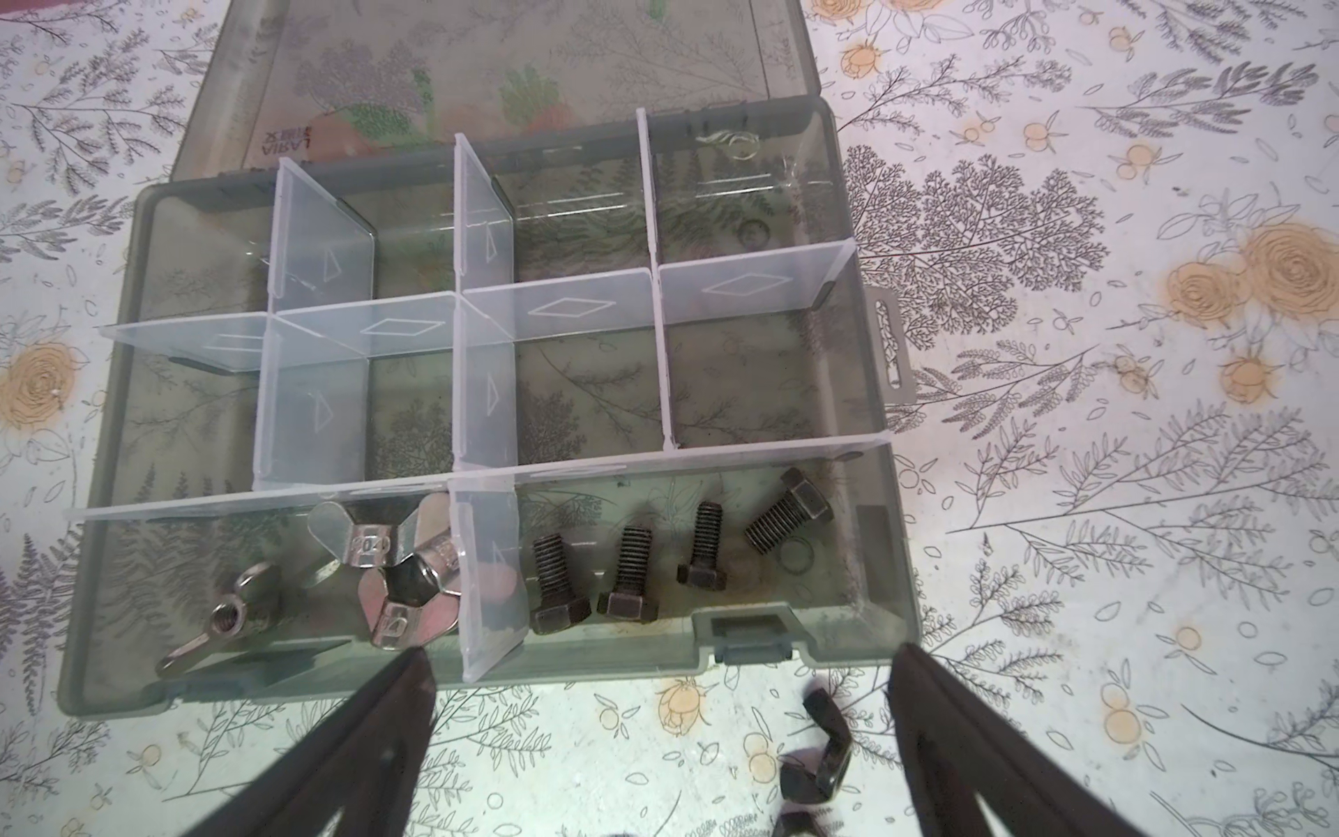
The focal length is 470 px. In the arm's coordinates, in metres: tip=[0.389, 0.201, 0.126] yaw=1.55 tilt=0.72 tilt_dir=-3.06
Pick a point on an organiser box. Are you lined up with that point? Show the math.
Organiser box: pixel (623, 660)
Where the gripper would land if lowered straight down: (679, 602)
Offset right in the image ≈ -0.018 m
Offset up in the image ≈ -0.013 m
Image right, in the arm's axes = (cos(yaw), sin(yaw)) = (cos(1.55), sin(1.55)) = (0.021, 1.000)
Image up, in the arm's axes = (-sin(yaw), cos(yaw)) = (-1.000, 0.021)
Move = offset right × image right + offset up × image up = -0.018 × (0.021, 1.000) + (-0.013) × (-1.000, 0.021) = (0.013, -0.018) m
New position = tip + move = (0.389, 0.201) + (0.013, -0.018) = (0.402, 0.183) m
Length of the move = √(0.013² + (-0.018)²) = 0.022 m
Lined up (within 0.02 m)? 0.022 ≥ 0.02, so no
